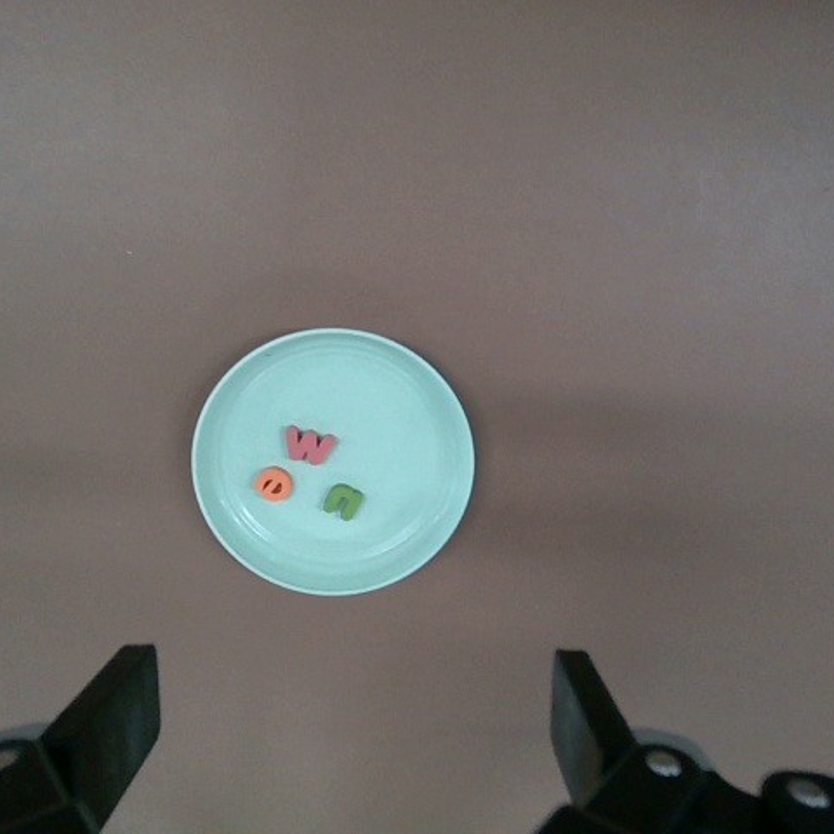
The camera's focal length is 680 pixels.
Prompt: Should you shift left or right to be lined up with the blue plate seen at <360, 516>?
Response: left

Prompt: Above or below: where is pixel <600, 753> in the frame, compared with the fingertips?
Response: below

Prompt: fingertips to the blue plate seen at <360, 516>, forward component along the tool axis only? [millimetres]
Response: 343mm

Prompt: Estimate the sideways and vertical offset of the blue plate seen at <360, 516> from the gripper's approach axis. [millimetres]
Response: left: 20mm; down: 54mm

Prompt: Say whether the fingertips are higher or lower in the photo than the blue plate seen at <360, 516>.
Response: lower

